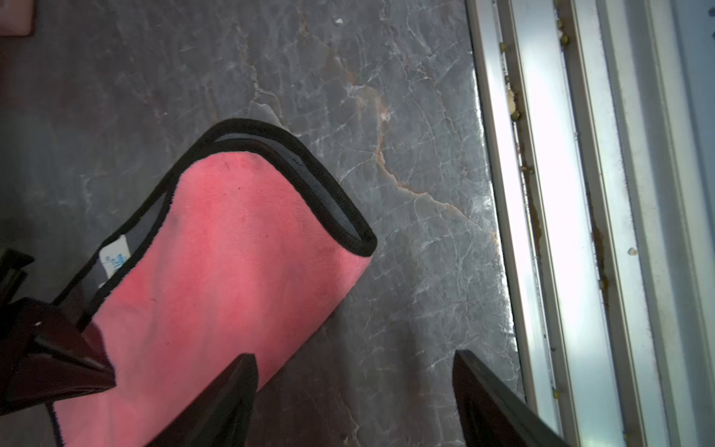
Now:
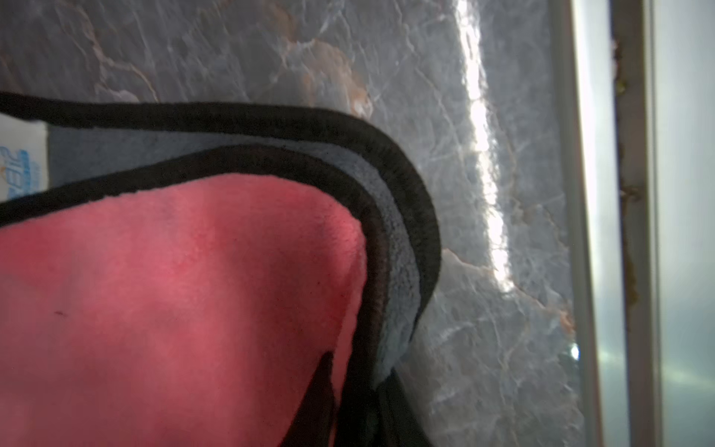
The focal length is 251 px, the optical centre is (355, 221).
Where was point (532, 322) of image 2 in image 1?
[475, 238]
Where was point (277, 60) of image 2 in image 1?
[345, 93]
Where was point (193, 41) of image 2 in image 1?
[305, 82]
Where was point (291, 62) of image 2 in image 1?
[352, 94]
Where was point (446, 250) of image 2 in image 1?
[425, 193]
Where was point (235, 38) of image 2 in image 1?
[326, 82]
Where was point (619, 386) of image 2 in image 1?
[530, 284]
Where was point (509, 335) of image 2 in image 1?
[462, 247]
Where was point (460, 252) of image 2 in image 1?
[433, 194]
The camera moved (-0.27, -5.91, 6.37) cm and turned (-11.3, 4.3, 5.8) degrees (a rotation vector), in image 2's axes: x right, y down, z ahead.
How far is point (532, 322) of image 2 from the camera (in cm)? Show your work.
In image 1: (475, 238)
Lens distortion: small
Corrected for the turn = (475, 238) rotated by (11.3, -4.3, -5.8) degrees = (452, 178)
Shift in y = 178 - 322 = -144 px
Pixels from centre = 178 - 221 = -43 px
Depth = (focal length · move down - pixels from centre · move ahead) / shift = (251 · (-5.91) - (-43) · 6.37) / (-144) = (-1483.41 - (-273.91)) / (-144) = -1209.5 / (-144) = 8.4 cm
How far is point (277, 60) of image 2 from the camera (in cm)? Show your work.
In image 1: (345, 93)
Lens distortion: small, but non-square pixels can throw off triangulation
Depth by eye ≈ 8.1 cm
